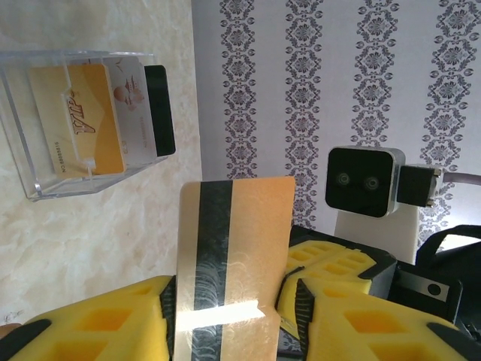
- how long the orange-gold credit card located at (76, 108) is?
- Probably 8.3 centimetres.
- Before I pick it up, is the orange-gold credit card located at (76, 108) wider than 3.1 centimetres? True or false?
- True.
